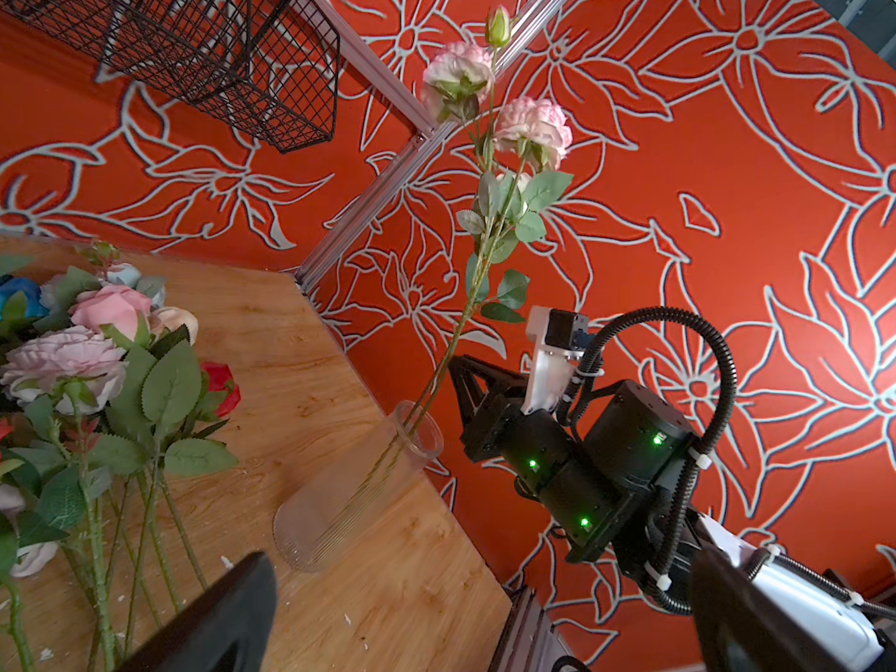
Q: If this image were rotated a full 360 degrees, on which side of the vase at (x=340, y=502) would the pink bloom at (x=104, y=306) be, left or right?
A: Left
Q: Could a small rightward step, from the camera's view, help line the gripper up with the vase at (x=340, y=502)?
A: No
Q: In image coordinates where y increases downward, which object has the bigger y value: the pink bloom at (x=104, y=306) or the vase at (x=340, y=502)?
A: The vase
